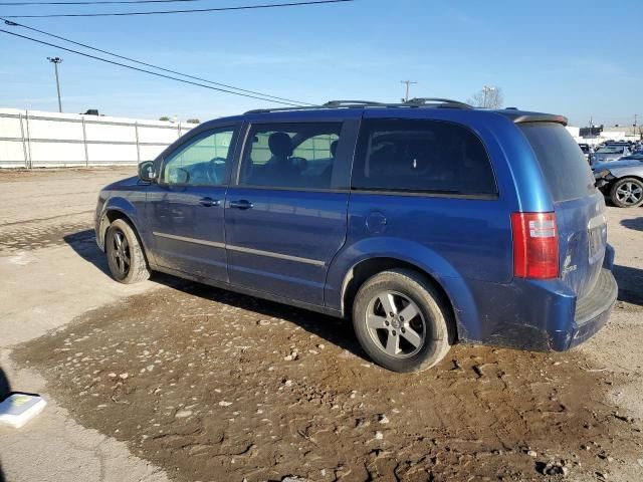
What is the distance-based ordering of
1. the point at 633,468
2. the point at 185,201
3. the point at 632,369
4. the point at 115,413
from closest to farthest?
the point at 633,468 < the point at 115,413 < the point at 632,369 < the point at 185,201

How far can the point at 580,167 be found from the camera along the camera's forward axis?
11.9 ft

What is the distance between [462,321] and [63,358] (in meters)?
2.98

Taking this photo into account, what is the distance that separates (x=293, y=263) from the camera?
400cm

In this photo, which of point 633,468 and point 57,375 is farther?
point 57,375

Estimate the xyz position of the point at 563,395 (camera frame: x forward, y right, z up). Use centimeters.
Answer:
(334, 161, -103)

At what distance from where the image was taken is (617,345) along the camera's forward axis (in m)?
4.10

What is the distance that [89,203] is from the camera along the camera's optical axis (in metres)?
12.9

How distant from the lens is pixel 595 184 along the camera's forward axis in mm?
3896

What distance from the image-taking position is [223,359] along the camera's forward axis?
12.6 feet

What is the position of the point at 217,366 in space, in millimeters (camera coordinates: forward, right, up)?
(3740, -775, -932)

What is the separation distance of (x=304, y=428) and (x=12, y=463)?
1557mm

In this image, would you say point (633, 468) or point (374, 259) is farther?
point (374, 259)

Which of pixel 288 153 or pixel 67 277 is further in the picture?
pixel 67 277

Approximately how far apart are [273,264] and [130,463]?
1.90 m

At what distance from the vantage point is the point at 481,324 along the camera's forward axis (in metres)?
3.23

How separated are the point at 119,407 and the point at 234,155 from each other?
7.53 ft

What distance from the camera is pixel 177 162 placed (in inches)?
199

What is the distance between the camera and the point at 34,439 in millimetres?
2848

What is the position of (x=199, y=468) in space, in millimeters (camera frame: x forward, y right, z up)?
(2598, -632, -1178)

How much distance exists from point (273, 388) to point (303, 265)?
99 centimetres

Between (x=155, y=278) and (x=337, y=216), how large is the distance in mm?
3203

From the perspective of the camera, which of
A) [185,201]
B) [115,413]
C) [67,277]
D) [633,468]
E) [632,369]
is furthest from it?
[67,277]
